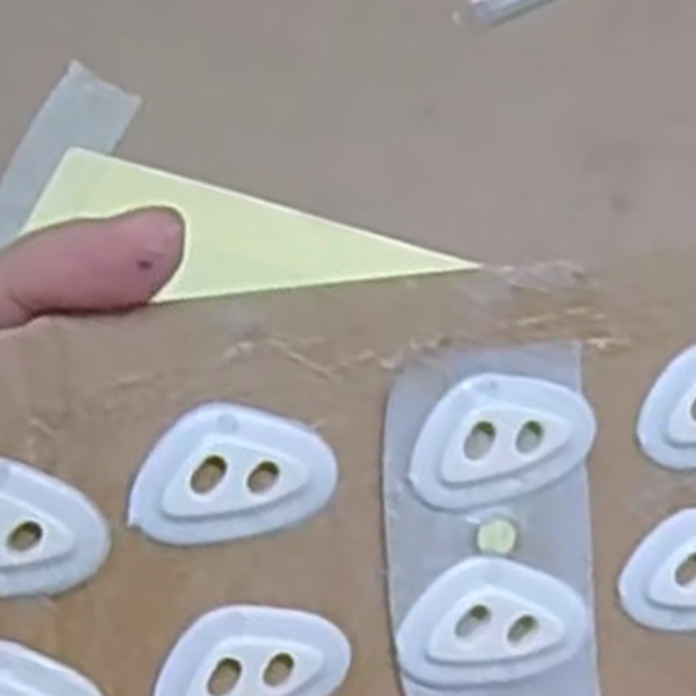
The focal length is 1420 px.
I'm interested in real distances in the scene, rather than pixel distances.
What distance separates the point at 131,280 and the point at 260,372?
2.1 cm

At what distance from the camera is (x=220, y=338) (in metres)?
0.19

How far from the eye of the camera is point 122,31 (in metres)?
0.40

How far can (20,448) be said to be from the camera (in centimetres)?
18.7

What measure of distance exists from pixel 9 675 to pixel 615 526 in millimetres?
84

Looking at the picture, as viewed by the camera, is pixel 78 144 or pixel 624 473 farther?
pixel 78 144

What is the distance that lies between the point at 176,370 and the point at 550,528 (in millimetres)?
56

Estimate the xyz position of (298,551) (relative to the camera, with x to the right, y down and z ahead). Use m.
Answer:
(-0.007, 0.027, 0.192)

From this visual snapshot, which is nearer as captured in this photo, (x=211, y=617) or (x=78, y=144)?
(x=211, y=617)

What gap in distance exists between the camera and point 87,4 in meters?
0.40

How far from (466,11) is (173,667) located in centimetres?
24.7

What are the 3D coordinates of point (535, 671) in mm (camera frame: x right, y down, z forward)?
(26, 45, 196)

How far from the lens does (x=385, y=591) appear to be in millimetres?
193

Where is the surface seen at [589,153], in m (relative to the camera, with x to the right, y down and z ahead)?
(0.063, -0.051, 0.364)

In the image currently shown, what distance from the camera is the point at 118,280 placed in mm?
184

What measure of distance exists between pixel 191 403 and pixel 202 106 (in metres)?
0.20

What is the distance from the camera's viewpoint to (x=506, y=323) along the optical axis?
0.644 feet

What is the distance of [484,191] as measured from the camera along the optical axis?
362 millimetres

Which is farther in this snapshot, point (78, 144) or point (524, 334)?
point (78, 144)

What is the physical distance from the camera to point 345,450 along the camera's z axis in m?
0.19

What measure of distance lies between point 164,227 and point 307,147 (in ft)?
0.62
